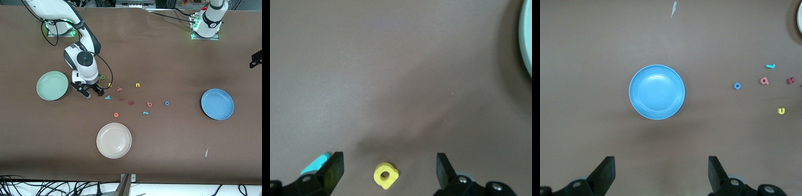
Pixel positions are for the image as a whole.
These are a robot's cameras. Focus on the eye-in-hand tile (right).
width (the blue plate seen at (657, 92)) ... 19.8 cm
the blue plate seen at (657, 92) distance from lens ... 57.6 cm
